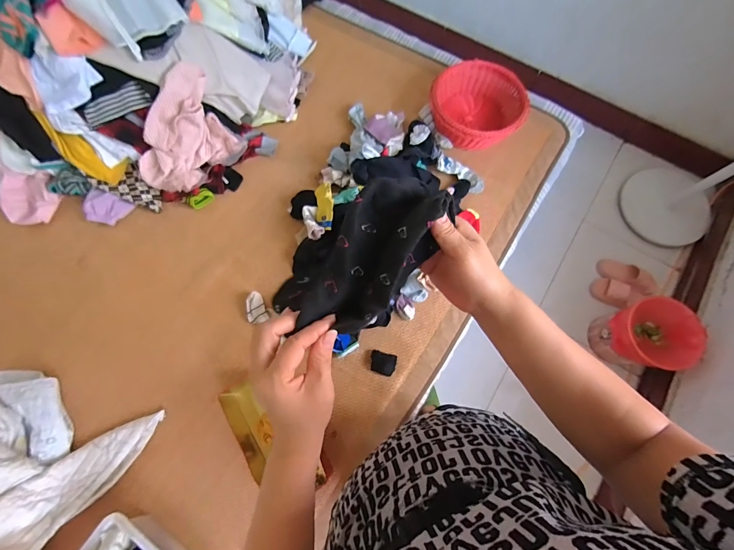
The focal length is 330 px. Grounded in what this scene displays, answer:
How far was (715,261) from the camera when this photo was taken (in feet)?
4.145

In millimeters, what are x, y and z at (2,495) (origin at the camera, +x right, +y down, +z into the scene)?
(-749, 453, 683)

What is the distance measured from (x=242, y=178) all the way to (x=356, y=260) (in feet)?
2.670

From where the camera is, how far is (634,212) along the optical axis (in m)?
1.423

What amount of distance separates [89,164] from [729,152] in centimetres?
225.4

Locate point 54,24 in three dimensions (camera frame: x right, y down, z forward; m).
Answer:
(-0.715, -0.573, 0.760)

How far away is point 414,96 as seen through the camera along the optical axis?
106.1 cm

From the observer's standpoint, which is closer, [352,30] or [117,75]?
[117,75]

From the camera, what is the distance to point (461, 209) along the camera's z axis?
3.057 feet

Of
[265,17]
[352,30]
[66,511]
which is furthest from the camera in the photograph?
[352,30]

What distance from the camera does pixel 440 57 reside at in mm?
1194

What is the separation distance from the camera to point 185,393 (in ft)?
2.762

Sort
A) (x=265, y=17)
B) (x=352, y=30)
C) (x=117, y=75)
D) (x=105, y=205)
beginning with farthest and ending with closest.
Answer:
(x=352, y=30), (x=265, y=17), (x=105, y=205), (x=117, y=75)

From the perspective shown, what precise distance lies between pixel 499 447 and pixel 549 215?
1286mm

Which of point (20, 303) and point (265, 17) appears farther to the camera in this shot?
point (265, 17)

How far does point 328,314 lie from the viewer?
0.319 metres

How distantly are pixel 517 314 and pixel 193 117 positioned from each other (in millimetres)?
967

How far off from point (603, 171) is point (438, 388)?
1195 millimetres

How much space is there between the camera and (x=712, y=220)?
1.375 metres

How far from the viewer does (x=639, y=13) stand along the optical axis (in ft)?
4.152

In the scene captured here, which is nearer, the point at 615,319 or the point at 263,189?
the point at 263,189

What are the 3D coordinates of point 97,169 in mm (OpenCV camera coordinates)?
(-761, -298, 941)

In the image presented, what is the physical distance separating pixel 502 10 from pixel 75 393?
2.029 meters
